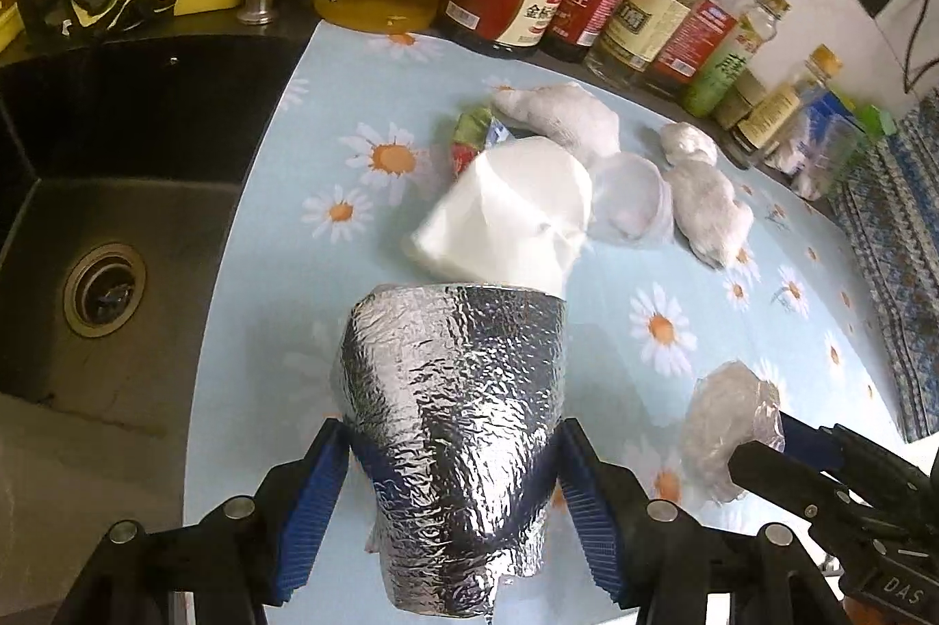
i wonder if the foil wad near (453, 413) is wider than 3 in no
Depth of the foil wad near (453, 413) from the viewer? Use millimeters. approximately 93 mm
